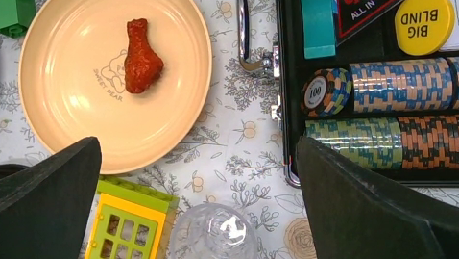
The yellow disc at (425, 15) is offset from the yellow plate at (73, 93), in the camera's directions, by 30.0 cm to the right, 5.8 cm up and 10.0 cm back.
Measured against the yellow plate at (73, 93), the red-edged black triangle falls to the right in the image.
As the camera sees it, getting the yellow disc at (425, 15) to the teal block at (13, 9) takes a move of 36.1 cm to the left, 2.8 cm up and 9.9 cm forward.
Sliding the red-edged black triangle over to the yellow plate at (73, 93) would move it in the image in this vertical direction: down.
